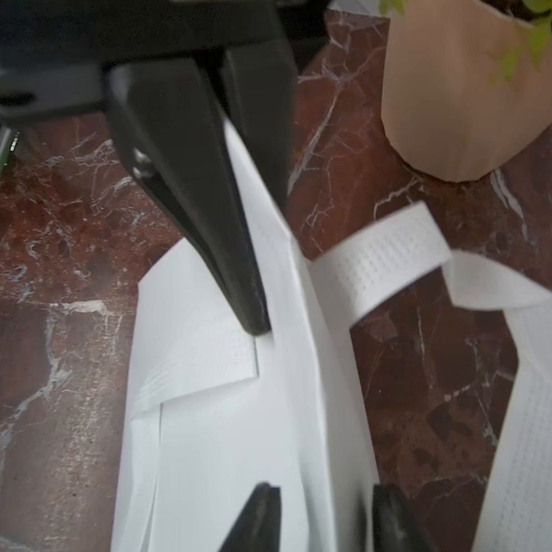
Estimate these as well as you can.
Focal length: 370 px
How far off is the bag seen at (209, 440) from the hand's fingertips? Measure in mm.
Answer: 89 millimetres from the fingertips.
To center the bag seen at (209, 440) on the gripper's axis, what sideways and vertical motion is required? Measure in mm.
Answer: It's 53 millimetres left and 43 millimetres down in the gripper's frame.
